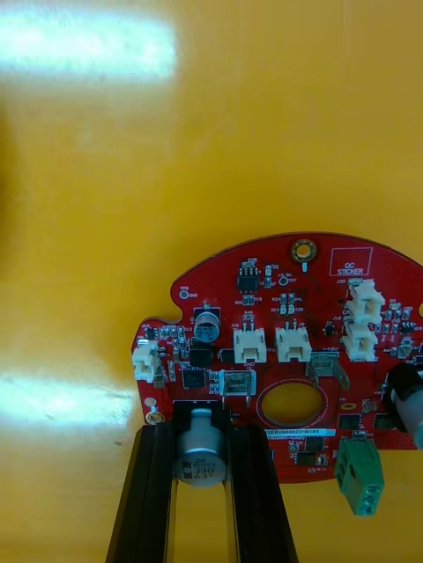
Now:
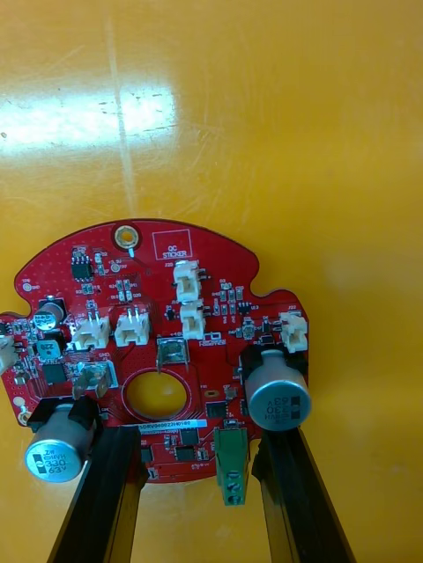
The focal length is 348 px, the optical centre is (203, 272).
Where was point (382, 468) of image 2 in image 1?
[397, 488]
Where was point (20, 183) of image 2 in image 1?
[108, 129]
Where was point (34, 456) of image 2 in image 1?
moved
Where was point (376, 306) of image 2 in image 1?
out of view
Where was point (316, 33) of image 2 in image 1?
out of view
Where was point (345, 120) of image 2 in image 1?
out of view
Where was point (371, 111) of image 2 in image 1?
out of view
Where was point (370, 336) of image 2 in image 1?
out of view
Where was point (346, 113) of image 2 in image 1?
out of view
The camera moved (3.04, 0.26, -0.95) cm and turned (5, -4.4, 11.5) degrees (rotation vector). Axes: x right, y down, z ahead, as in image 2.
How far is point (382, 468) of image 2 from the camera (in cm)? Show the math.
Same point in image 1: (397, 488)
Lens distortion: small
Corrected for the turn = (397, 488) rotated by (-5, 4.4, -11.5) degrees = (494, 494)
Parallax in x = 494 - 382 = 112 px
Pixels from centre = 494 - 203 = 291 px
Depth = (focal length · move right - pixels from centre · move ahead) / parallax = (348 · 3.04 - 291 · (-0.95)) / 112 = (1057.92 - (-276.45)) / 112 = 1334.37 / 112 = 11.9 cm
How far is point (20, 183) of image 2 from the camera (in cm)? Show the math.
Same point in image 1: (108, 129)
Lens distortion: small
Corrected for the turn = (108, 129) rotated by (-5, 4.4, -11.5) degrees = (116, 184)
Parallax in x = 116 - 20 = 96 px
Pixels from centre = 116 - 203 = -87 px
Depth = (focal length · move right - pixels from centre · move ahead) / parallax = (348 · 3.04 - (-87) · (-0.95)) / 96 = (1057.92 - 82.65) / 96 = 975.27 / 96 = 10.2 cm
